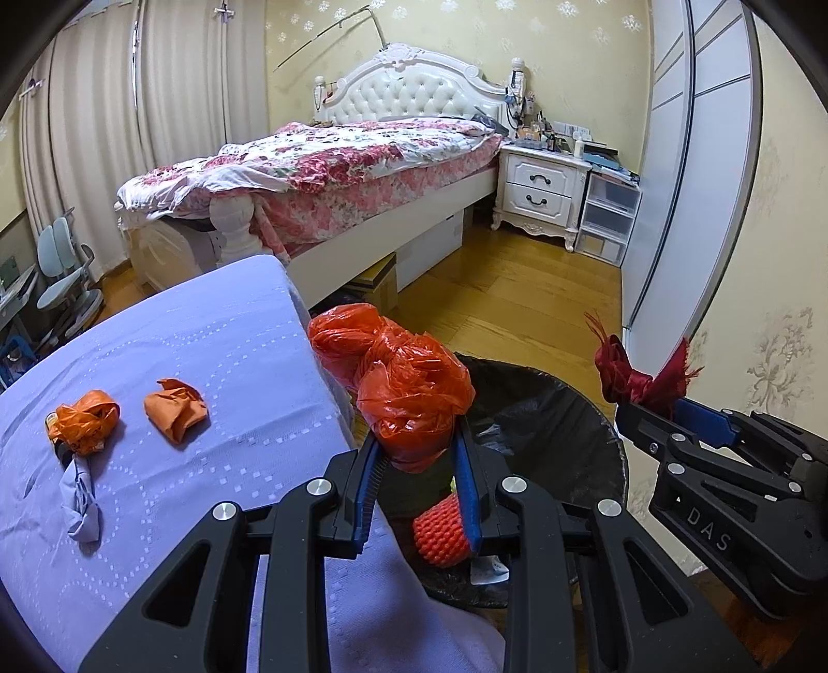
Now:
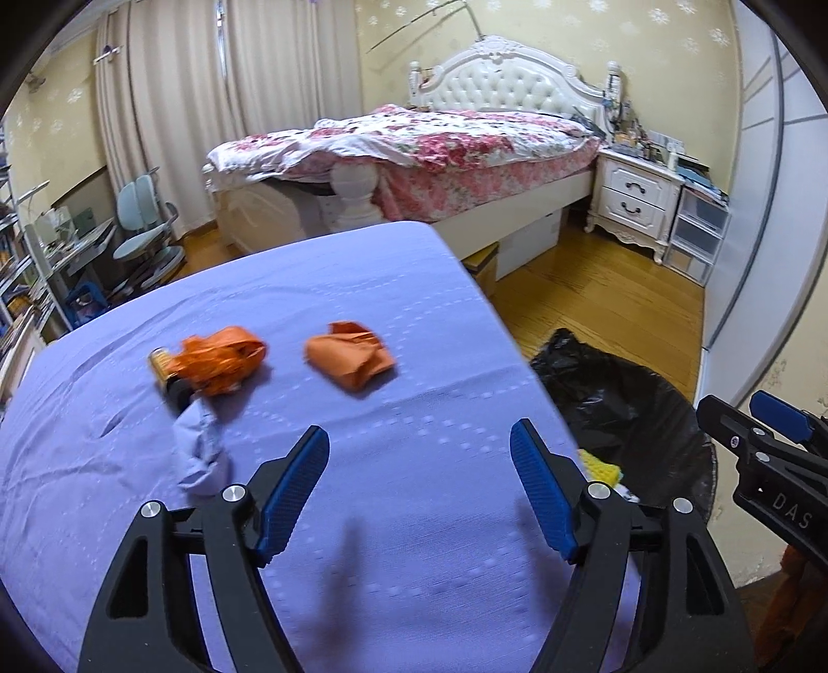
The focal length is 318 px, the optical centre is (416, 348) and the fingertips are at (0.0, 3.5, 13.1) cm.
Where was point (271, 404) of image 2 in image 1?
[124, 459]
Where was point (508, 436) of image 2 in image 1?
[294, 482]
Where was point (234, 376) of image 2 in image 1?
[96, 436]
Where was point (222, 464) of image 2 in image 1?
[92, 514]
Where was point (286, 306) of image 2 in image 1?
[144, 361]
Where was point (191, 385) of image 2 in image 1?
[69, 447]
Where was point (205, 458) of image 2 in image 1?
[80, 510]
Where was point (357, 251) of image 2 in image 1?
[204, 297]
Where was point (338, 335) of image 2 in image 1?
[162, 392]
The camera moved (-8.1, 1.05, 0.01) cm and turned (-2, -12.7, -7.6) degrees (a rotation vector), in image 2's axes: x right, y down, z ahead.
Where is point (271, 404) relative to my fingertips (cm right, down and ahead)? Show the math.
Match in image 1: (124, 459)
Lens distortion: too large to triangulate
Depth ≈ 17.6 cm
Right of the camera ≈ -8.8 cm
Down from the camera ≈ 3.4 cm
Offset = (right, down, depth) − fingertips = (-8.8, 3.4, 17.6) − (0.0, 3.5, 13.1) = (-8.8, -0.1, 4.5) cm
Between the fingers? no
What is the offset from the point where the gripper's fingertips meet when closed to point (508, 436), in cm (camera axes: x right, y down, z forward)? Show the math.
Match in image 1: (294, 482)
Lens distortion: too large to triangulate
Depth ≈ 15.0 cm
Right of the camera ≈ 4.6 cm
Down from the camera ≈ 4.4 cm
Offset = (right, down, depth) − fingertips = (4.6, 4.4, 15.0) − (0.0, 3.5, 13.1) = (4.6, 0.9, 1.9) cm
Between the fingers? no
